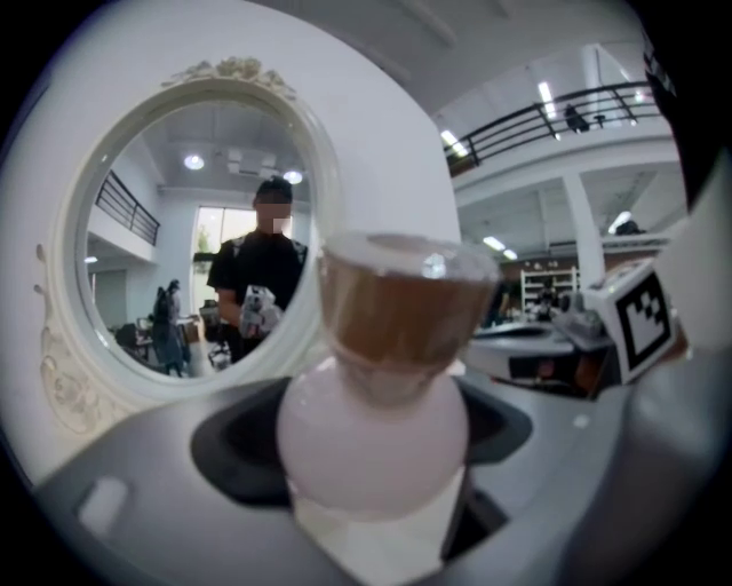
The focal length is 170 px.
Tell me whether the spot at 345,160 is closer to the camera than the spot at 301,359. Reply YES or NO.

NO.

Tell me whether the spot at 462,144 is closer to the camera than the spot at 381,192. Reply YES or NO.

NO.

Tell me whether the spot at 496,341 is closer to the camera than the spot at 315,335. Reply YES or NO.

YES.

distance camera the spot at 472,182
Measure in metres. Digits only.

1.996

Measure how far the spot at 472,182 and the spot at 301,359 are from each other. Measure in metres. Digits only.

2.916

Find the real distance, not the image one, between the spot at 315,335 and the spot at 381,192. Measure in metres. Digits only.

0.378

